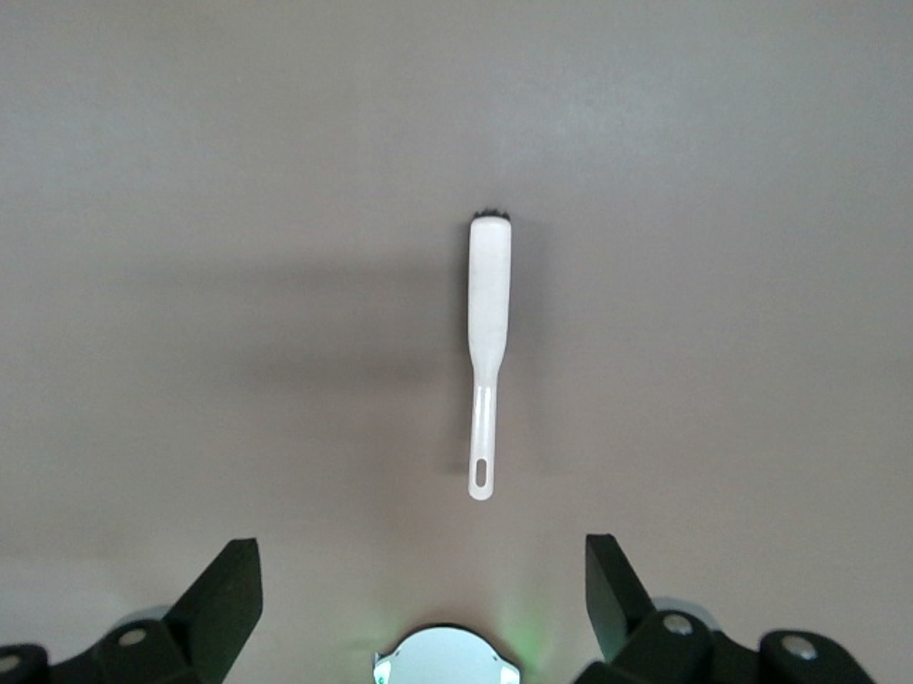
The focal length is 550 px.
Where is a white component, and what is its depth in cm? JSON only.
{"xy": [490, 231], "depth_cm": 51.4}
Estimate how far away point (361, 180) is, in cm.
55.1
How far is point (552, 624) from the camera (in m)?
0.698
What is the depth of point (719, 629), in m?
0.682
